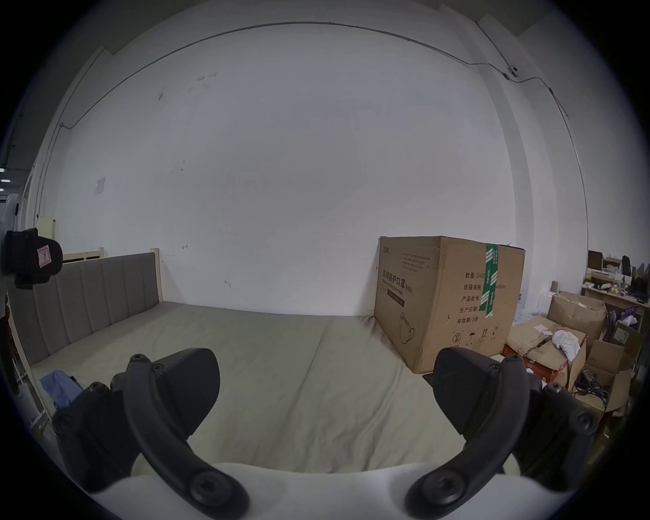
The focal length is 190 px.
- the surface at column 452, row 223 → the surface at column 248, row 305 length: 1.490 metres.
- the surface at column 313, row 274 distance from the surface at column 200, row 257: 0.753 metres.
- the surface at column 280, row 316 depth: 1.104 metres.
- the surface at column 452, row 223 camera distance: 1.157 metres.
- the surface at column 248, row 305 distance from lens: 1.141 metres.
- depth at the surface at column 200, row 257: 1.089 metres.
